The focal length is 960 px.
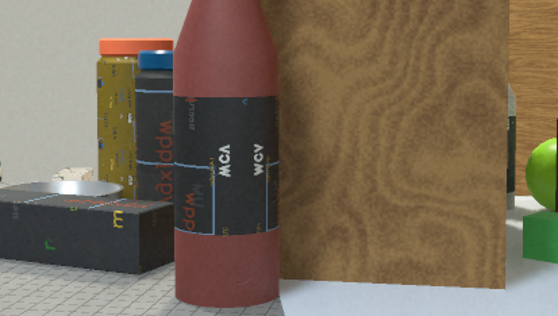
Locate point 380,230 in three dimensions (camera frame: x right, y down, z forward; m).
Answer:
(0.061, 0.043, 0.577)

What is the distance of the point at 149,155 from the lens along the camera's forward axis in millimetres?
709

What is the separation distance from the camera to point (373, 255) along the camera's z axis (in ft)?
1.90

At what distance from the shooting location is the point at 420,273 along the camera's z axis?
576 millimetres

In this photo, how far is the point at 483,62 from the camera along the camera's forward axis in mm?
555

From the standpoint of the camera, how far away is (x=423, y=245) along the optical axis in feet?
1.88

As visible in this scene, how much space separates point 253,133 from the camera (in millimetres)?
521

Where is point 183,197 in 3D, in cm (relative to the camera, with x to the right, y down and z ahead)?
(-5.3, 2.2, 53.1)

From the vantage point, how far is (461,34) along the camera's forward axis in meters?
0.56

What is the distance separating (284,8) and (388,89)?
7.9 centimetres

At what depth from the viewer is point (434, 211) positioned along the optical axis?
570mm

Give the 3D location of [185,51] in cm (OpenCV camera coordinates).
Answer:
(-5.1, -5.8, 52.0)

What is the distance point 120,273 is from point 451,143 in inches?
8.73

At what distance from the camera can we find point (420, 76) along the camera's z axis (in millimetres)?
562
